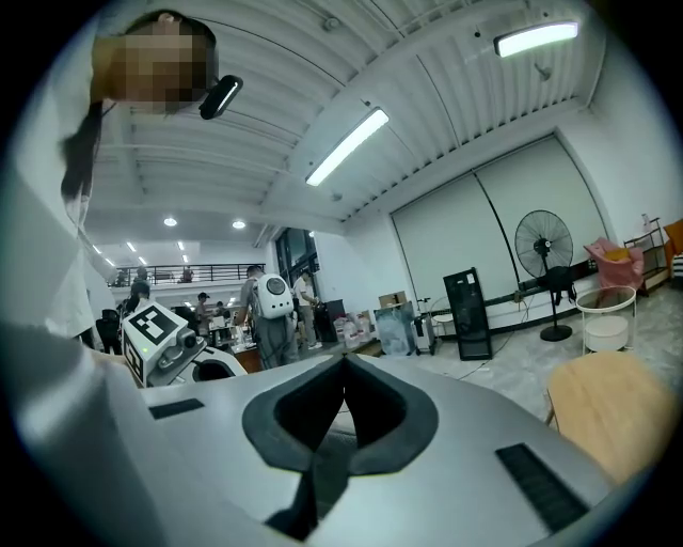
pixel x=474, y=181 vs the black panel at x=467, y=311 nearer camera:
the black panel at x=467, y=311
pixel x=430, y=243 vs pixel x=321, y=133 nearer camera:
pixel x=321, y=133
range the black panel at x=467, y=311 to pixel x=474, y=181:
2.27 metres
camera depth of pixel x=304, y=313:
3.11 metres
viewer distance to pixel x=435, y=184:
2.50 metres
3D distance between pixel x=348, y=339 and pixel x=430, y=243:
2.39 metres
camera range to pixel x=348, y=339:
2.93 metres
